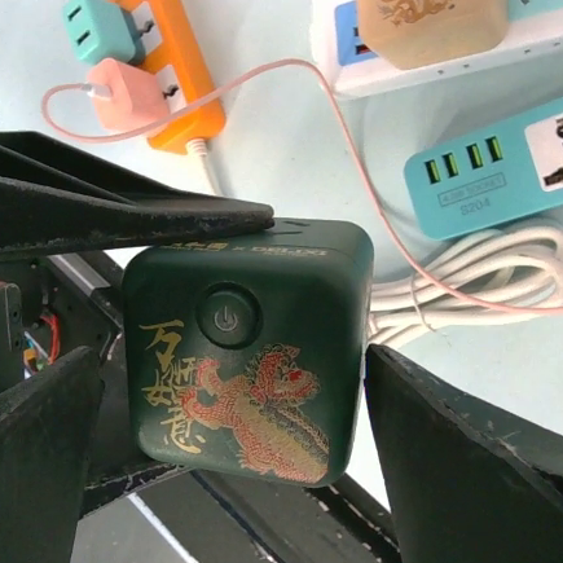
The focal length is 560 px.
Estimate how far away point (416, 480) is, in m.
0.108
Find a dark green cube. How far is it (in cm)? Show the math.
Location: (246, 304)
Opposite edges: (126, 333), (360, 357)
Span in the image = √((360 − 126)² + (357 − 333)²) = 235 px
Actual span ≈ 5.5 cm
Depth = focal length × actual span ÷ span in the image = 560 × 5.5 ÷ 235 = 13.1 cm
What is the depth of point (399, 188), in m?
0.333
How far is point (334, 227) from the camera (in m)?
0.148
